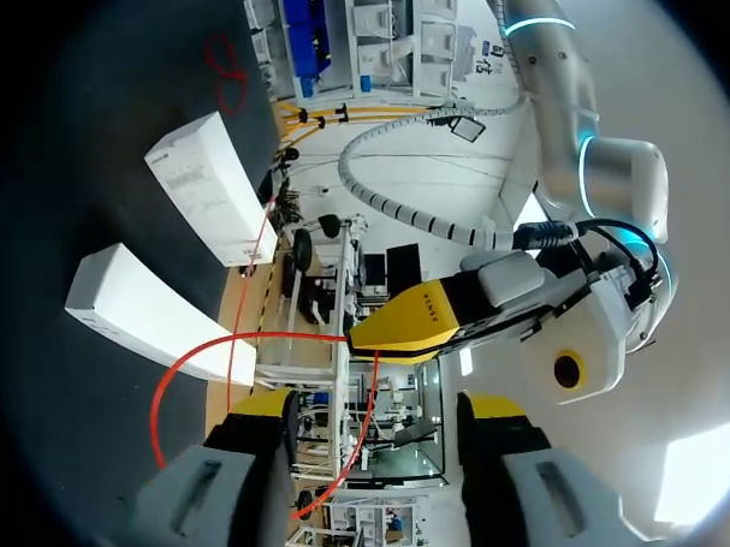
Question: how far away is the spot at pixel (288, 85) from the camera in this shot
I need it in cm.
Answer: I'd estimate 163.4 centimeters.

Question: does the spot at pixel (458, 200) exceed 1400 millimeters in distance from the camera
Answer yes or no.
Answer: Yes.

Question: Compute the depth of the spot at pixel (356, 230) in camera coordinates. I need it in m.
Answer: Somewhere near 2.554 meters.

